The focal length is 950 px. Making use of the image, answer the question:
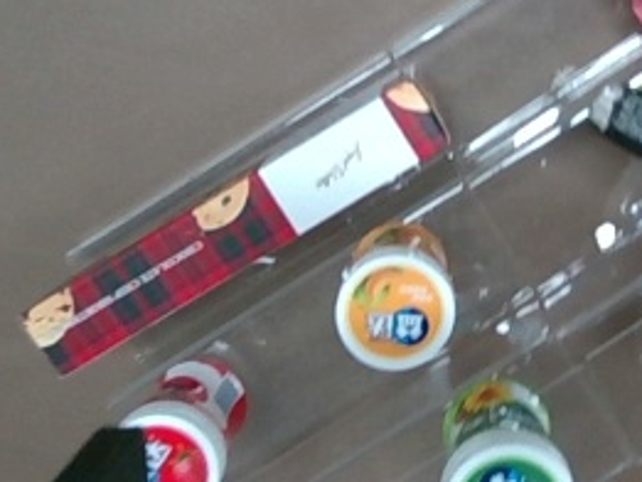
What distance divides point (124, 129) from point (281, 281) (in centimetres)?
13.7

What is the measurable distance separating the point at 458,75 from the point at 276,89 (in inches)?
4.49

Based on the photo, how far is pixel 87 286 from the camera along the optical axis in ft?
1.715

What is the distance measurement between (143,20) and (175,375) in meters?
0.220

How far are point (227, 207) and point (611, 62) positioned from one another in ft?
0.832

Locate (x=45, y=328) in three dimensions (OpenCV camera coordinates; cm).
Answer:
(-13.9, 4.3, 53.0)

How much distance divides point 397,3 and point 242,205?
171 millimetres

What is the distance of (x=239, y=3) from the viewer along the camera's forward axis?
594 millimetres

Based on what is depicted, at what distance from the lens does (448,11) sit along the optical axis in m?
0.578

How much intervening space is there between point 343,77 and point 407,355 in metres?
0.212

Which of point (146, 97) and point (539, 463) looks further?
point (146, 97)

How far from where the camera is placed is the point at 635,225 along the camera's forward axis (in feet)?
1.928

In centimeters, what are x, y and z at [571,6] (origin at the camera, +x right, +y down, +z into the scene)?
(15.6, -14.6, 56.7)

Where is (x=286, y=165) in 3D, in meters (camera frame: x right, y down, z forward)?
(-0.017, -0.039, 0.500)

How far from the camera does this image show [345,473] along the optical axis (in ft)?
2.100

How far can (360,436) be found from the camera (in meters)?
0.635

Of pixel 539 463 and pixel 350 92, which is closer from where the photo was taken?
pixel 539 463

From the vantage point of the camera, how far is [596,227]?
0.591m

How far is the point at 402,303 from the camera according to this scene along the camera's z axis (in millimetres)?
446

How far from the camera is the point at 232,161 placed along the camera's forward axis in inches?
24.00
